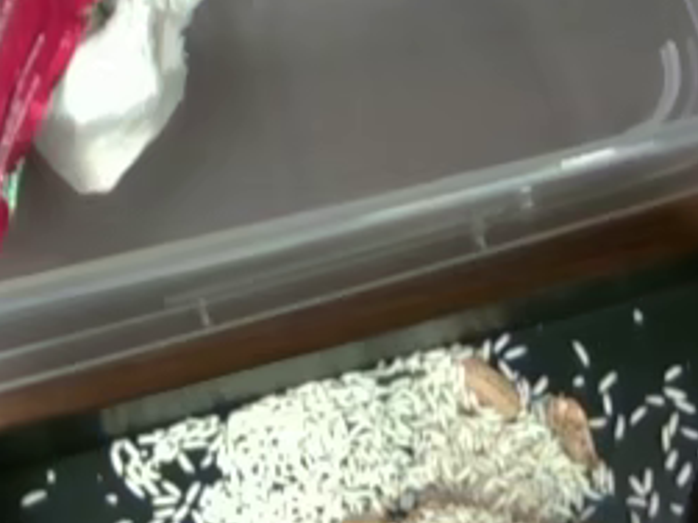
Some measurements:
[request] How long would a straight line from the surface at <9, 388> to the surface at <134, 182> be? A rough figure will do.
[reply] 7 centimeters
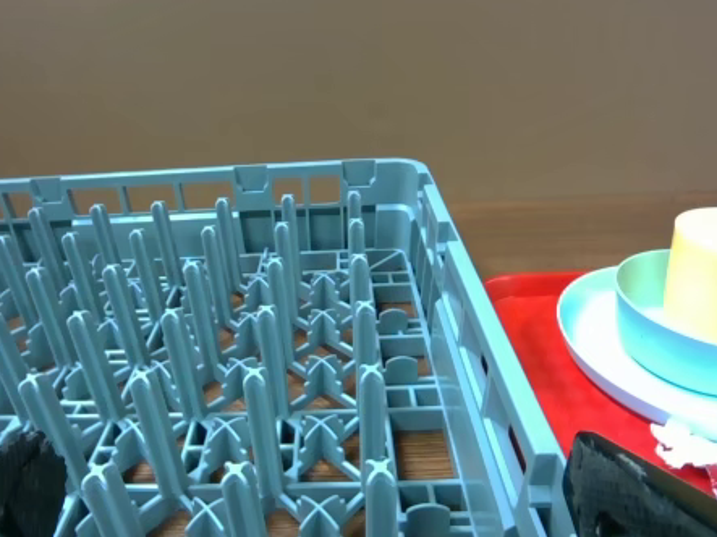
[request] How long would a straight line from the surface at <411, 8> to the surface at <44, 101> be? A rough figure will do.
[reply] 40 centimeters
